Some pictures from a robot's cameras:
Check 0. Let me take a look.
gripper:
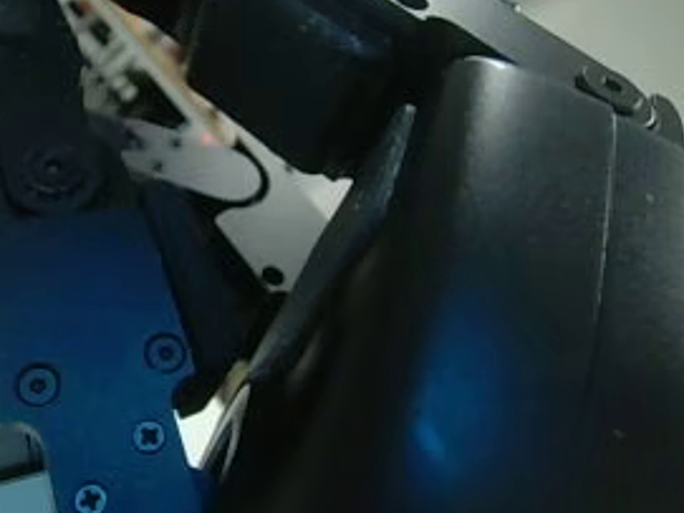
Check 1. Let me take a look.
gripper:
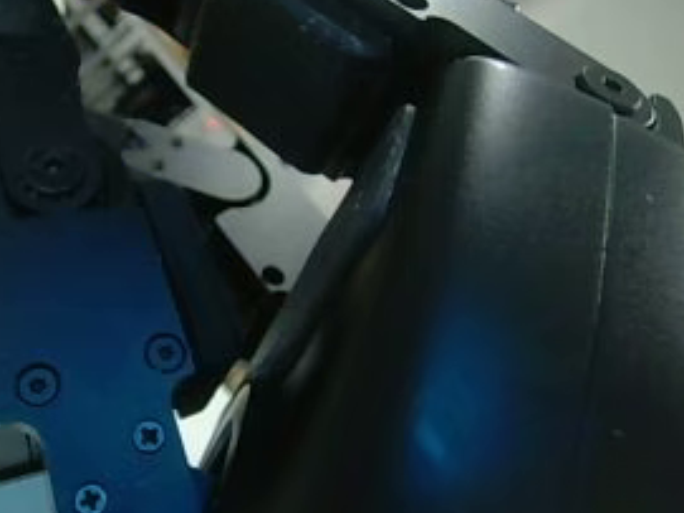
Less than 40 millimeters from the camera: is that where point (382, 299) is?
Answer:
no
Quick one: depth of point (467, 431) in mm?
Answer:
about 57 millimeters
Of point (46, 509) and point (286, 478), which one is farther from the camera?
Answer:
point (46, 509)
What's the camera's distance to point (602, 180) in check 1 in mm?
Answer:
about 71 millimeters
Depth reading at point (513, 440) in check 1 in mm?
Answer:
about 57 millimeters
